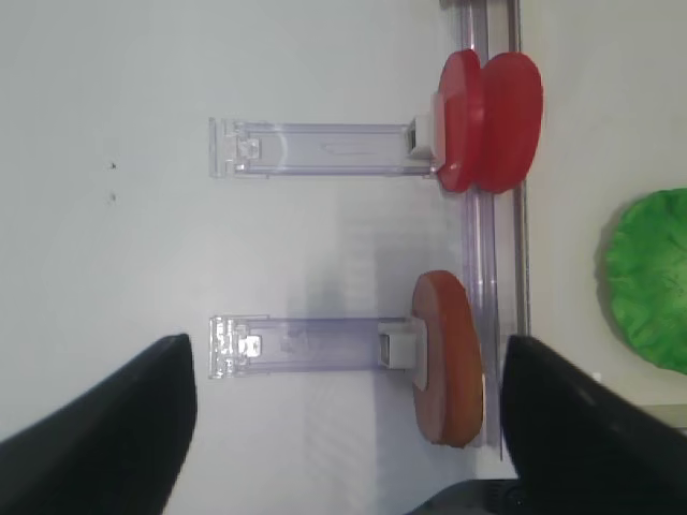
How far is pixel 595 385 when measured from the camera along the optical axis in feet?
0.31

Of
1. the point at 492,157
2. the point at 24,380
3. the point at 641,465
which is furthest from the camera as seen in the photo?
the point at 24,380

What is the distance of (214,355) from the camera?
33.3 cm

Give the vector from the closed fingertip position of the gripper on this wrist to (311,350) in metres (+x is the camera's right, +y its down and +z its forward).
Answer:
(-0.022, 0.047, 0.217)

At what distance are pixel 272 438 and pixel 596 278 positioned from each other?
0.24 m

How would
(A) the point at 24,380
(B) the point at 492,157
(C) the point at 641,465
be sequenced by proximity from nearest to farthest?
(C) the point at 641,465, (B) the point at 492,157, (A) the point at 24,380

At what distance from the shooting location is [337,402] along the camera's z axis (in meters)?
0.34

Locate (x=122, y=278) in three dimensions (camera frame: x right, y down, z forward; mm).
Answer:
(-140, 28, 333)

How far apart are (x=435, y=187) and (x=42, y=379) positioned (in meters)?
0.28

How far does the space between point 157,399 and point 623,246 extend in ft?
1.05

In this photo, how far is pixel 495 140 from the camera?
289 mm

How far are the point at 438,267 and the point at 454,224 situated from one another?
0.101 feet

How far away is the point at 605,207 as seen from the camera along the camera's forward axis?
0.36 m

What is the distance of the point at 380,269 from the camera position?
34.6 centimetres

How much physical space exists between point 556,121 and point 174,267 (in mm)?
274

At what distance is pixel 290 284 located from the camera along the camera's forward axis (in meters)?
0.34

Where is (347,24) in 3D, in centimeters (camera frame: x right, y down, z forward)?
(0.2, -14.2, 35.9)

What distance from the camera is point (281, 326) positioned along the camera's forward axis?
338mm

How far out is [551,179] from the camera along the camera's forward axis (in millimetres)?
360

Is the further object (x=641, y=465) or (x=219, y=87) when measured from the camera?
(x=219, y=87)

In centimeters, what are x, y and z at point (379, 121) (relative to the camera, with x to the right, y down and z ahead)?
(2.3, -7.5, 35.4)

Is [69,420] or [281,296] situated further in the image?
[281,296]

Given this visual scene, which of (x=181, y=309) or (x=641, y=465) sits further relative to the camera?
(x=181, y=309)

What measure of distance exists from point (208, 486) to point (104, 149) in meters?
0.22

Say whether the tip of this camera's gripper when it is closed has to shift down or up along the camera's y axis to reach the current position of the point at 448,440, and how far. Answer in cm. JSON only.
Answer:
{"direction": "down", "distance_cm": 7.2}

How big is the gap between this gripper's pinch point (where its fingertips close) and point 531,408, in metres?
0.04

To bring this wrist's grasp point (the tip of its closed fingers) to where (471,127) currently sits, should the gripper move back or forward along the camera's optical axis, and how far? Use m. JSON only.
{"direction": "forward", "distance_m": 0.154}
